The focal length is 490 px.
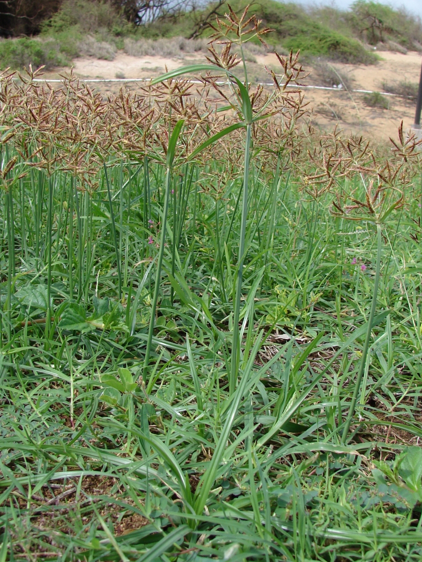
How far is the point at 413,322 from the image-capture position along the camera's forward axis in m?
1.92

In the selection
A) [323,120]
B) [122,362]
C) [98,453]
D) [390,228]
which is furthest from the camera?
[323,120]

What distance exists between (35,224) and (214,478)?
146 centimetres

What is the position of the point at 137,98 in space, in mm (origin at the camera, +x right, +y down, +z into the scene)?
(-348, -866, 2315)

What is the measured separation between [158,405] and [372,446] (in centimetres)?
60

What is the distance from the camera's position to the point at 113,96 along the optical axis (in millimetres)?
2374

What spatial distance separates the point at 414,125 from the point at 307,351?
7.92m

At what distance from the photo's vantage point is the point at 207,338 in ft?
6.09

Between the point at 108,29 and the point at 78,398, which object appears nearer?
the point at 78,398

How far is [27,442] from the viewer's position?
129 centimetres

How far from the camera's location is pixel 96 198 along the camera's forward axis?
7.73ft

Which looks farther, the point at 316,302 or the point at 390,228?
the point at 390,228

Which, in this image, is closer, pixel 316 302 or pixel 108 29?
pixel 316 302

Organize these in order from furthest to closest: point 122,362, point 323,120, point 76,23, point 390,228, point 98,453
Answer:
point 76,23, point 323,120, point 390,228, point 122,362, point 98,453

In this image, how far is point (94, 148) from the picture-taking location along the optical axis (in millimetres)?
1726

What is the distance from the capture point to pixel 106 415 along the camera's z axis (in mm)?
1465

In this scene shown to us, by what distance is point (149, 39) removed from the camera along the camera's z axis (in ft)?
63.2

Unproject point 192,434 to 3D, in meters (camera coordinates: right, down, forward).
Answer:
(-0.05, 0.40, 1.31)

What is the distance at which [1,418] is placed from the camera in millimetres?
1380

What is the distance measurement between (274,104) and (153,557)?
1483mm

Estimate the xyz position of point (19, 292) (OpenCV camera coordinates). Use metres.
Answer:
(-0.72, 0.04, 1.84)

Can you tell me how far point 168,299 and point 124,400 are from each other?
60cm

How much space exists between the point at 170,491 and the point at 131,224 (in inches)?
53.2
